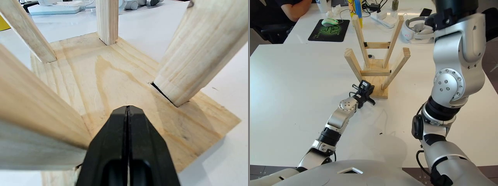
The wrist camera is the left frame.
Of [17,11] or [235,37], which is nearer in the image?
[235,37]

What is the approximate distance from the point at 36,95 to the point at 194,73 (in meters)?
0.104

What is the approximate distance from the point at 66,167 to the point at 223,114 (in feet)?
0.437

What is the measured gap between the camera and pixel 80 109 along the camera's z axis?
11.1 centimetres

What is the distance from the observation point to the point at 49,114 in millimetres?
61

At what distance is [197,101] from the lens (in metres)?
0.114

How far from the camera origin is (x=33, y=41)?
0.153 metres

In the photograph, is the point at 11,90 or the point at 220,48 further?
the point at 220,48

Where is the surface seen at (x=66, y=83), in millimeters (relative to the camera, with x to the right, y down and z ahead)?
(-71, -21, 139)

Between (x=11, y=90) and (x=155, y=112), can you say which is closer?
(x=11, y=90)

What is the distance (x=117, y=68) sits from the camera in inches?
6.12

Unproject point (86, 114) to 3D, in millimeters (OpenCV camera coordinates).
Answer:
(-37, 12, 108)

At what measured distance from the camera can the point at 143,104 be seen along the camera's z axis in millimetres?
113

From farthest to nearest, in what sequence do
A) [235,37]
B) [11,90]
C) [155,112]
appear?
[155,112] → [235,37] → [11,90]

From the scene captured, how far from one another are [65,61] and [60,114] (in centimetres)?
12.8

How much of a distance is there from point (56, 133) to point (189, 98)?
102mm

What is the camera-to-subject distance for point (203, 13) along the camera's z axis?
0.076 m

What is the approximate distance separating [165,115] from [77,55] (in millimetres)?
159

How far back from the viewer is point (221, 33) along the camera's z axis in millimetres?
74

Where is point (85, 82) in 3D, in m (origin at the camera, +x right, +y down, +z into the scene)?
(-0.048, -0.023, 0.138)

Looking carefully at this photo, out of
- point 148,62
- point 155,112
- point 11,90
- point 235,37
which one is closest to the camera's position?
point 11,90

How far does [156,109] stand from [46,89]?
0.281 ft

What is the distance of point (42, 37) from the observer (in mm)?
159
